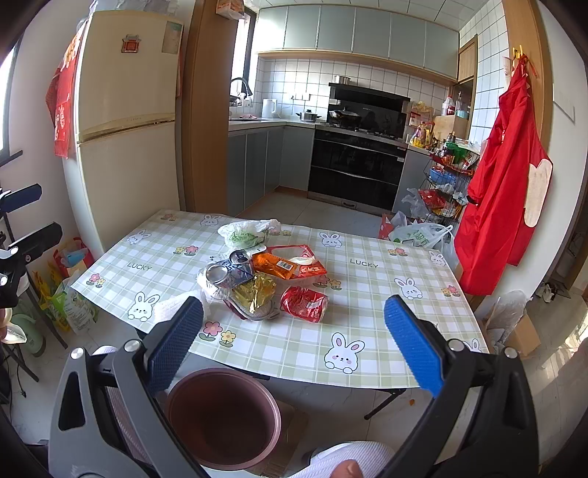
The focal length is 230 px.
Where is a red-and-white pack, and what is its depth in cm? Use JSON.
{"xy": [304, 261], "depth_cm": 58.9}
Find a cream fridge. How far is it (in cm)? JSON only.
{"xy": [125, 110], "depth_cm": 55.8}
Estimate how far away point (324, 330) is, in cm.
46.9
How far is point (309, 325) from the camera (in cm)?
47.5
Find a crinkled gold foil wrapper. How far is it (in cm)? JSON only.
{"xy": [257, 292], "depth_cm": 47.6}
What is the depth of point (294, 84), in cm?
234.9
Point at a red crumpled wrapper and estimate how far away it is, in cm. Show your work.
Pixel: (304, 303)
Endpoints: (281, 295), (324, 311)
Apparent size = sqrt((324 - 281)^2 + (311 - 295)^2) = 46 px
Actual size ≈ 9.9 cm
Depth = focal length * actual size / apparent size = 230 * 9.9 / 46 = 49.5 cm
